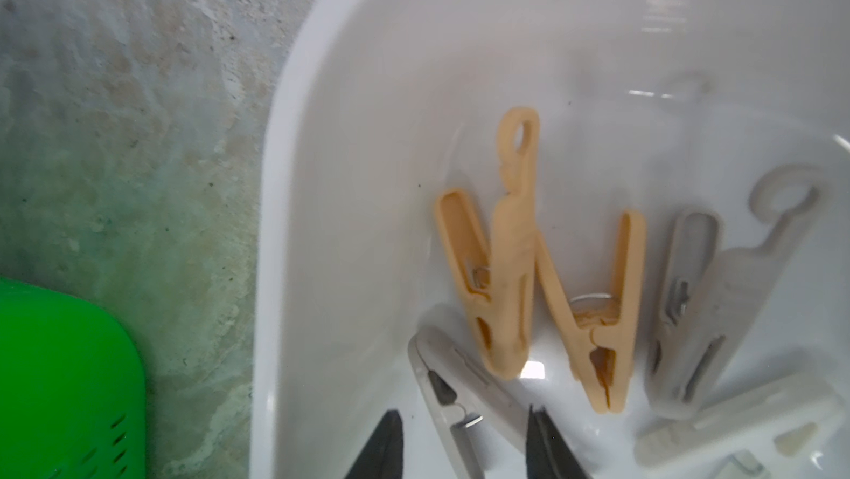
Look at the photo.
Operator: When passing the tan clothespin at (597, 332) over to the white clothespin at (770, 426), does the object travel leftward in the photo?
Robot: No.
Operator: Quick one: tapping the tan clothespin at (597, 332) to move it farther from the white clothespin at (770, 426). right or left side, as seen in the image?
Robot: Right.
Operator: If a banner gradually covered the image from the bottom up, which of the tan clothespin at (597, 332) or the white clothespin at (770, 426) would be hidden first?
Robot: The white clothespin.
